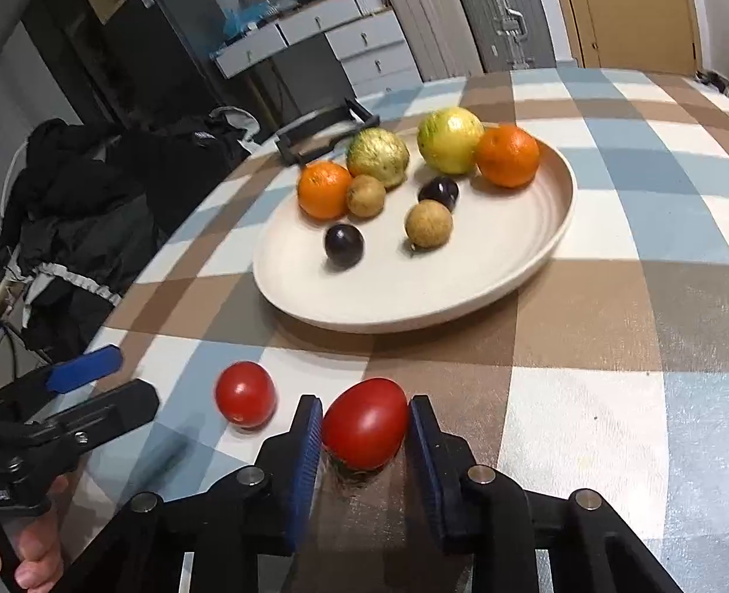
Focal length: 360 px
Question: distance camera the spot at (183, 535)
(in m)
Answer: Around 0.058 meters

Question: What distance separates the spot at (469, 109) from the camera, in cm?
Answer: Around 34.1 centimeters

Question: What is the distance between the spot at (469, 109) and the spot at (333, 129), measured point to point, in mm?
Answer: Around 188 millimeters

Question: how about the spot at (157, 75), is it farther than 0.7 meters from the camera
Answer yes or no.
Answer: Yes

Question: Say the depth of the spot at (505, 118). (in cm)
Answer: Around 29.8 centimeters

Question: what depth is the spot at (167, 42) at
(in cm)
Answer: Around 143.7 centimeters

